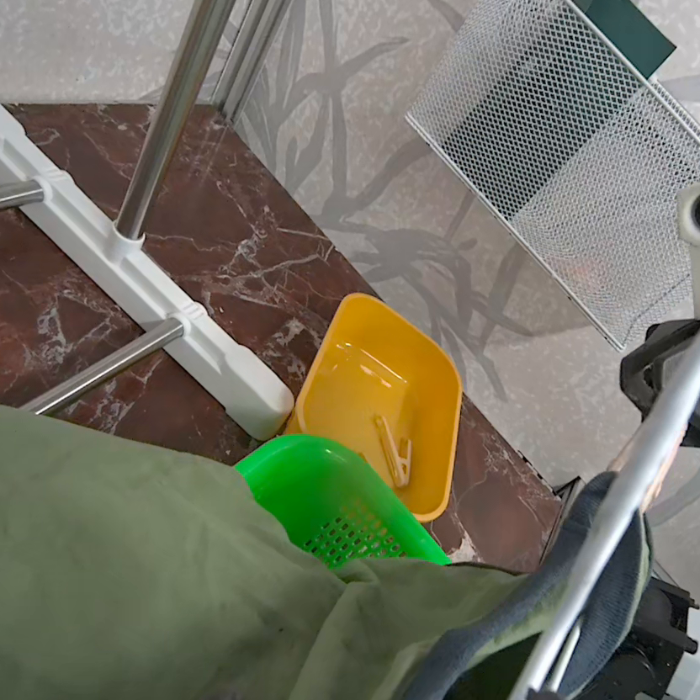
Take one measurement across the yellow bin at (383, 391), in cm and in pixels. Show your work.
Physical size ≈ 17.7 cm
Edge pixels: (317, 355), (455, 448)
Size in pixels = √((455 − 317)² + (448 − 355)²) = 166 px
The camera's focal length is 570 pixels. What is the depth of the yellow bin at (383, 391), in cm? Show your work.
Depth = focal length × physical size / size in pixels = 570 × 17.7 / 166 = 60.8 cm
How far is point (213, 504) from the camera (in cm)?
32.3
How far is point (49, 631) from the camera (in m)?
0.237
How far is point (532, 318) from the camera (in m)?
0.761
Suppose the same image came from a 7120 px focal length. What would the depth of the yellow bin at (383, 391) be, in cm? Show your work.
Depth = focal length × physical size / size in pixels = 7120 × 17.7 / 166 = 759.2 cm
